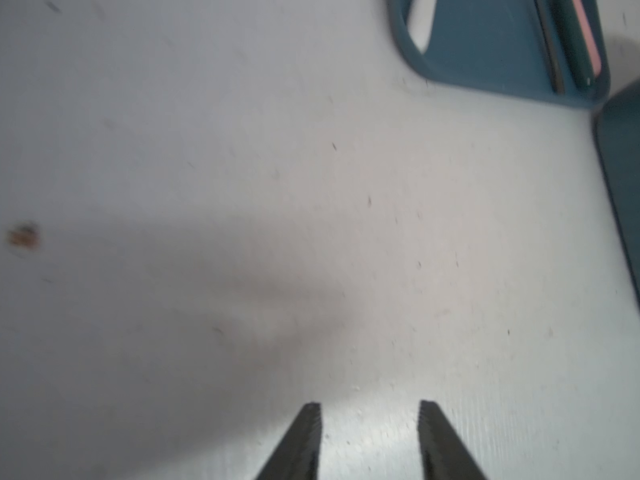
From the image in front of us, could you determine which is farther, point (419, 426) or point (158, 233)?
point (158, 233)

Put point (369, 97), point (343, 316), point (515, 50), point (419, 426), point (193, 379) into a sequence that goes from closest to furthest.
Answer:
point (419, 426) → point (193, 379) → point (343, 316) → point (369, 97) → point (515, 50)

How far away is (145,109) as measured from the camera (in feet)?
0.440

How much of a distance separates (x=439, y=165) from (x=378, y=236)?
0.067m

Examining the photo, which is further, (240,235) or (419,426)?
(240,235)

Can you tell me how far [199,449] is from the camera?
11.9 centimetres

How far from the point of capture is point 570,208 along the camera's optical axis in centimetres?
20.7

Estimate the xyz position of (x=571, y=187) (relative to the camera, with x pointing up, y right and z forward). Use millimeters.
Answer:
(43, 216, 210)

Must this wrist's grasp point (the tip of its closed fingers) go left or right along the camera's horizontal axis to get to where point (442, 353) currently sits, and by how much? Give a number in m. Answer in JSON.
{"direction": "right", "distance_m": 0.065}

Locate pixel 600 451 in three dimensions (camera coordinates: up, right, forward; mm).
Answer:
(-151, 213, 177)

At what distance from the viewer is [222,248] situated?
133 mm

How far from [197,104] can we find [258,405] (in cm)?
13.9

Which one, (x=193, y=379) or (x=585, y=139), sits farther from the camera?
(x=585, y=139)

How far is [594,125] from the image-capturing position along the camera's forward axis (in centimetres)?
23.3

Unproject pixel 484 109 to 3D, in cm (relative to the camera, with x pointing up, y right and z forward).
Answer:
(9.2, 12.4, 19.4)

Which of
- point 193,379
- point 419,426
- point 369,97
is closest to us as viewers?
point 419,426

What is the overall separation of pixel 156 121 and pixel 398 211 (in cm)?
13.1

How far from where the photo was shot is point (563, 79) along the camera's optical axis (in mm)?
219

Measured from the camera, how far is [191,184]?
0.440ft

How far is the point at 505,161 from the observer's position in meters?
0.192

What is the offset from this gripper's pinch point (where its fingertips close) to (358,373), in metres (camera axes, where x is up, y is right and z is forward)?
(-0.014, 0.011, 0.047)

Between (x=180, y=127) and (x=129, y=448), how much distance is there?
0.427ft

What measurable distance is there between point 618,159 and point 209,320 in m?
0.351

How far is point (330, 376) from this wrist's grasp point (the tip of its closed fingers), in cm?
4.6

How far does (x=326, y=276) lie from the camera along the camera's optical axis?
0.471 feet

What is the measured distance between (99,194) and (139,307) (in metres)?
0.048

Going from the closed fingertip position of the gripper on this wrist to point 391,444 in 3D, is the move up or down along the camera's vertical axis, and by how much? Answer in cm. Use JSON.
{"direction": "down", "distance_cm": 5.1}
